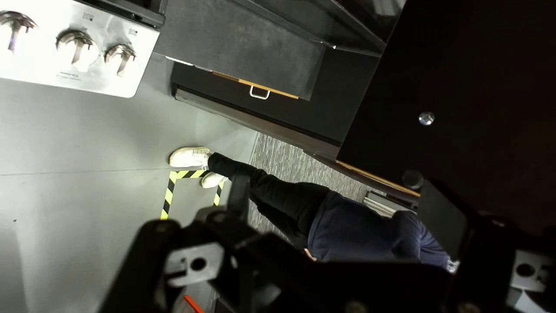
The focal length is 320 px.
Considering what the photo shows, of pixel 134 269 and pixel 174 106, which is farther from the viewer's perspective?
pixel 174 106

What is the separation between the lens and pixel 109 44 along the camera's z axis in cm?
52.5

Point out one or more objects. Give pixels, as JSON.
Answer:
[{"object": "dark panel", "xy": [478, 86]}]

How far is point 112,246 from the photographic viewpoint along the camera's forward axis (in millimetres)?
1884

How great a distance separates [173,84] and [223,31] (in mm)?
1112

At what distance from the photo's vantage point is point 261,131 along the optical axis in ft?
4.724

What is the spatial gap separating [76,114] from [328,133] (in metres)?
1.140

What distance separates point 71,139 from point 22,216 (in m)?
0.408

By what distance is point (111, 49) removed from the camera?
1.740 ft

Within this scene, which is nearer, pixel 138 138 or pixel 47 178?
pixel 47 178

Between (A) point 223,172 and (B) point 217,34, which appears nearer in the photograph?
(B) point 217,34

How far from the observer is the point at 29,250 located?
5.027 feet

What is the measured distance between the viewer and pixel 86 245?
1.753m

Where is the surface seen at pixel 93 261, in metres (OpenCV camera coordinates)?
(-1.058, 0.599, 1.824)

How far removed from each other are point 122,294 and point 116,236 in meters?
2.066

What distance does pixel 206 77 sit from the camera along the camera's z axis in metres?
1.591

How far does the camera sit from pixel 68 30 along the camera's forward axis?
473 millimetres

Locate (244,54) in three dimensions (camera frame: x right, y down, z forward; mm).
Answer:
(-94, -284, 887)
